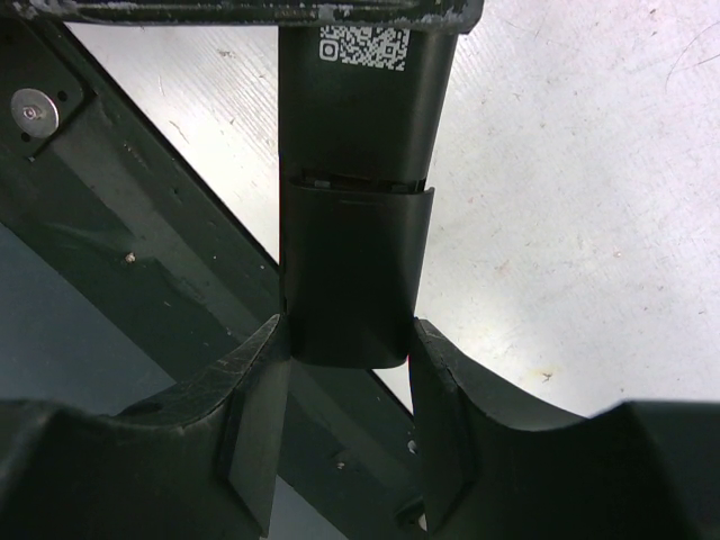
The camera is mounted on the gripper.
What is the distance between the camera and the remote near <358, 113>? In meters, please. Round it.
0.10
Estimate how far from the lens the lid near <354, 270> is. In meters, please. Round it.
0.13
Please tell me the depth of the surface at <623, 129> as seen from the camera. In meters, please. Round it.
0.27
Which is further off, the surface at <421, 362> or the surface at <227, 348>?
surface at <227, 348>
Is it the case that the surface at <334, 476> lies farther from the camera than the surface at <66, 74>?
yes
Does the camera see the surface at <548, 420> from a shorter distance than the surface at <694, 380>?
yes
